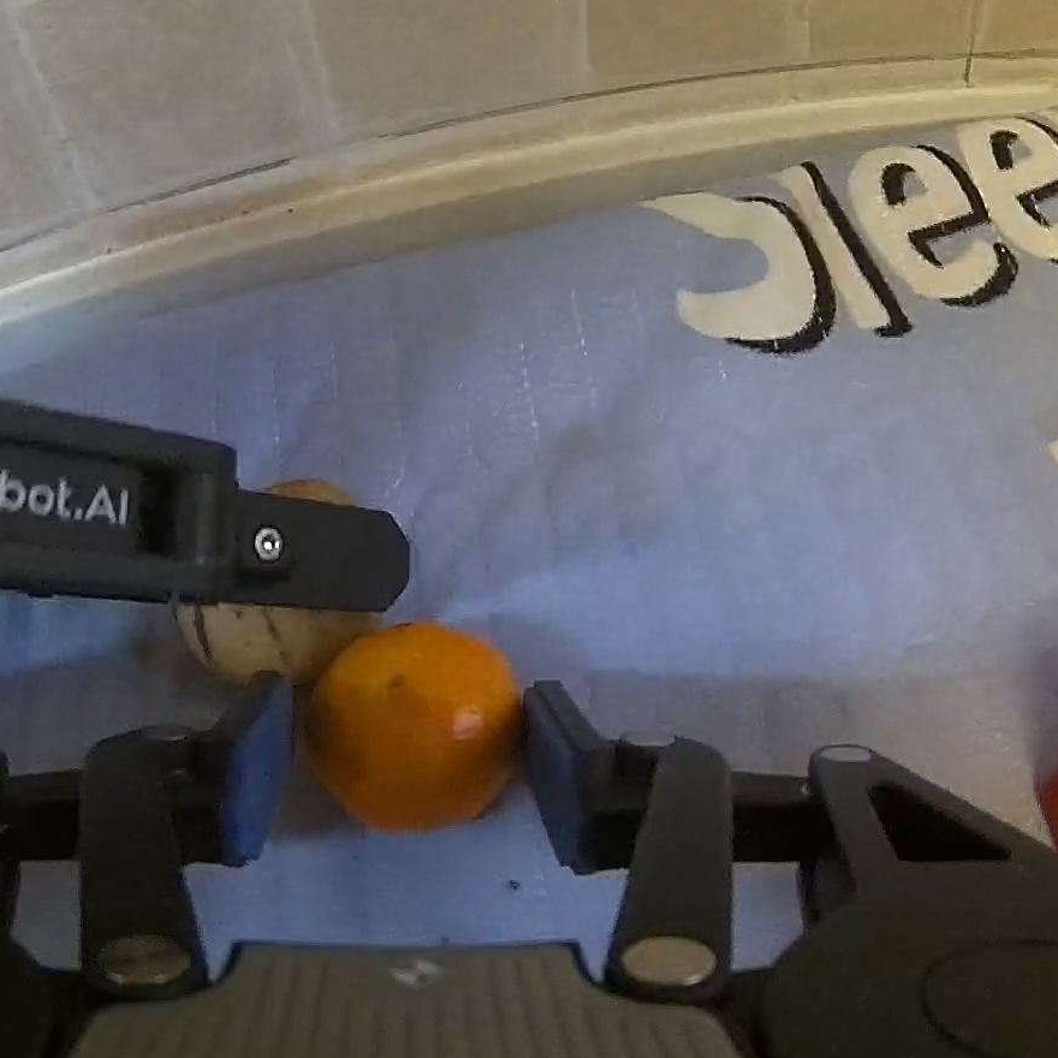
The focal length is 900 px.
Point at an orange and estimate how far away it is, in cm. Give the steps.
Pixel: (409, 729)
Opposite edges: (411, 624), (411, 828)
Size in pixels = 828 - 624 = 204 px
True size: about 3.7 cm
Distance = focal length * true size / size in pixels = 900 * 3.7 / 204 = 16.3 cm
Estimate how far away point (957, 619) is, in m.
0.164
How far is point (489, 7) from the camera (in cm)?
22.0
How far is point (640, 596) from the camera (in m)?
0.181
